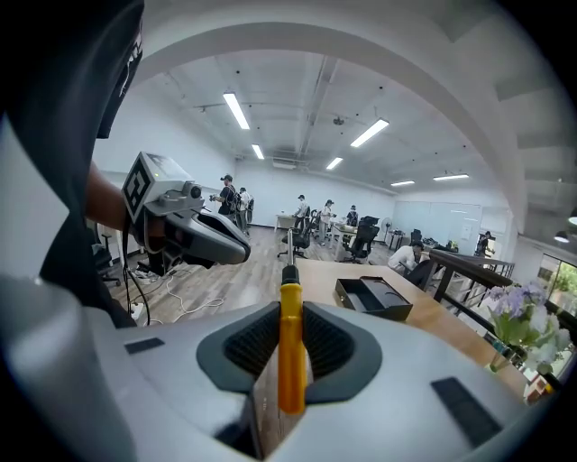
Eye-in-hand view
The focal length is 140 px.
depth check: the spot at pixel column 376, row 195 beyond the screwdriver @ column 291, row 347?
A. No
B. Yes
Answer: B
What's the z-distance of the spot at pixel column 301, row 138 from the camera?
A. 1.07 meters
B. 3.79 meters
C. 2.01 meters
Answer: B
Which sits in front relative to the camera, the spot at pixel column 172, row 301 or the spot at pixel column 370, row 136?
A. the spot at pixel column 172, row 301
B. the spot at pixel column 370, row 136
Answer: A
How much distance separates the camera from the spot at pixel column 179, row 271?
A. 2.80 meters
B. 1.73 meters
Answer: B
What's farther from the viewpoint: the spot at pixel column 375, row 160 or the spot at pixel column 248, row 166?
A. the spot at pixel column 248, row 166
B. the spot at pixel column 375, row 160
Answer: A
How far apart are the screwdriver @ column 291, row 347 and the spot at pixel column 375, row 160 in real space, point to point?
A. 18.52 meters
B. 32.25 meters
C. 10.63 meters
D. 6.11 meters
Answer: D
